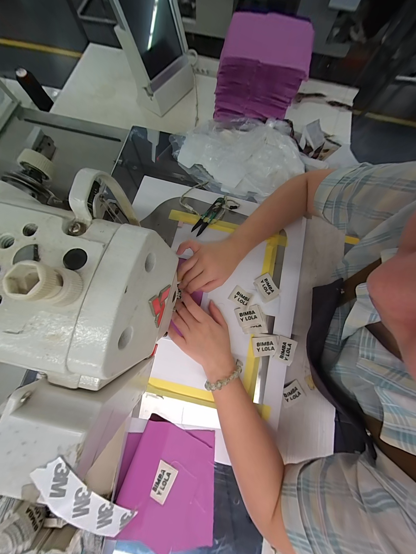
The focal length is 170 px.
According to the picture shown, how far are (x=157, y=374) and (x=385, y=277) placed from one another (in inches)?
13.55

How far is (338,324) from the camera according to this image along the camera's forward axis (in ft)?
0.979

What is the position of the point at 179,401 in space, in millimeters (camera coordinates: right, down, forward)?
(-51, 222, 312)

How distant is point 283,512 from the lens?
0.733 feet

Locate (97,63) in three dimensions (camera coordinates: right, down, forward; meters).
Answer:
(-0.308, -0.594, 0.486)

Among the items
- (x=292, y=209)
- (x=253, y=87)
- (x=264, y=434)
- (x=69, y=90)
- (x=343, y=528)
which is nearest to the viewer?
(x=343, y=528)

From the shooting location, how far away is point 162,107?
1.481ft

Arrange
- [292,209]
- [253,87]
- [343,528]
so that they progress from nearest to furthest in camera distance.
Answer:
1. [343,528]
2. [292,209]
3. [253,87]

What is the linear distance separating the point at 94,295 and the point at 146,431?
33.3 centimetres

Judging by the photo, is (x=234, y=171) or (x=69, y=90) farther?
(x=69, y=90)

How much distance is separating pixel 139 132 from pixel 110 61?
29.3cm

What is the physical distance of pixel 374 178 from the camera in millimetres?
239

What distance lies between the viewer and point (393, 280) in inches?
3.04

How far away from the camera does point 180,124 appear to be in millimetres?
487

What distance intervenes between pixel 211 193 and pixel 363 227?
11.62 inches

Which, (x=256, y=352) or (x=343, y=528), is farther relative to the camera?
(x=256, y=352)

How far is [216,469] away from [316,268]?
16.74 inches

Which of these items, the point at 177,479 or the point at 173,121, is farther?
the point at 173,121

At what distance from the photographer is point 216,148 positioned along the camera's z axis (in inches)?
15.51

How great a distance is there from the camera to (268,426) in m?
0.298

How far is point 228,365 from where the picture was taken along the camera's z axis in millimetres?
291

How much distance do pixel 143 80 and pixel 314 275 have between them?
0.603m

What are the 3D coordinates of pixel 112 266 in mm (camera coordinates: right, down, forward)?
(-53, -6, 98)
